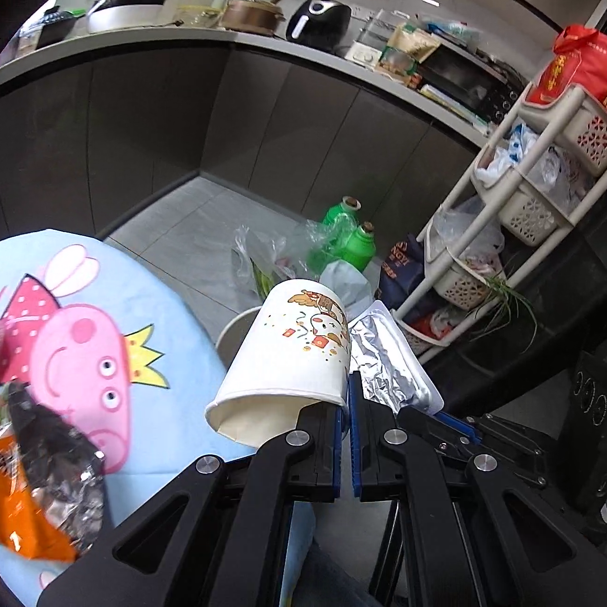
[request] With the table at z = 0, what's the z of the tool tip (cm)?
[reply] 11.8 centimeters.
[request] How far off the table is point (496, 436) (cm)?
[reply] 10.2 centimeters.
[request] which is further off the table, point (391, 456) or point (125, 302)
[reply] Point (391, 456).
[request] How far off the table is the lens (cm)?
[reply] 23.0 centimeters.
